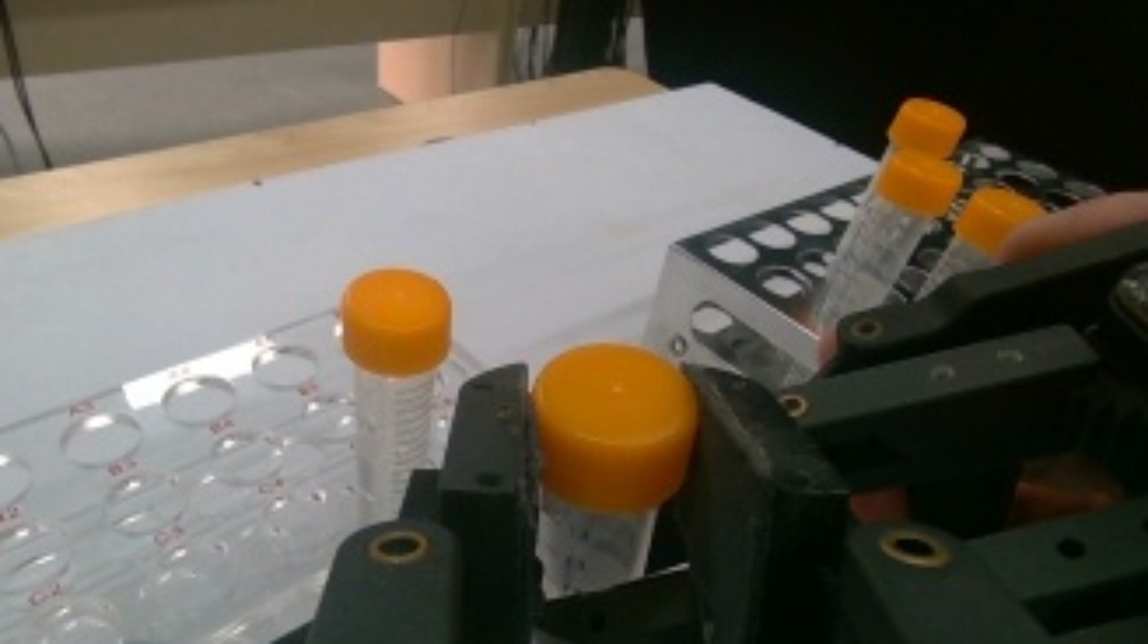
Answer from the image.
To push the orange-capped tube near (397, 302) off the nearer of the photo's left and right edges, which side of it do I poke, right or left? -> right
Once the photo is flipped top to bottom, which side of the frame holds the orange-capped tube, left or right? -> left
